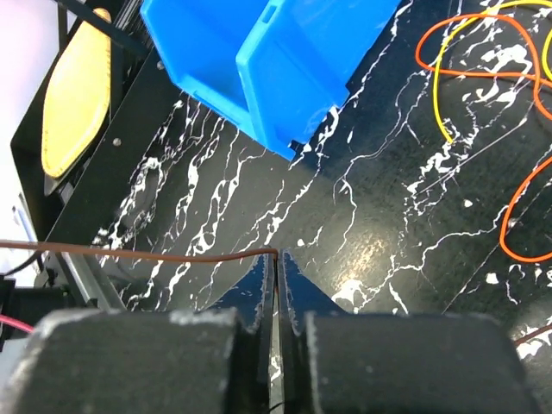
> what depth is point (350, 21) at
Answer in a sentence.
From the lens, point (350, 21) is about 24.5 centimetres away.
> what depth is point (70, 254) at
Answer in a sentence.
From the lens, point (70, 254) is about 47.1 centimetres away.
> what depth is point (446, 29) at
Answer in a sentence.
From the lens, point (446, 29) is about 24.8 centimetres away.
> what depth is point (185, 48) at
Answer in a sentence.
From the lens, point (185, 48) is about 30.7 centimetres away.
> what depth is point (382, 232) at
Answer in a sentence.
From the lens, point (382, 232) is about 24.5 centimetres away.
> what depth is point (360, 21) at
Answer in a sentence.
From the lens, point (360, 21) is about 25.3 centimetres away.
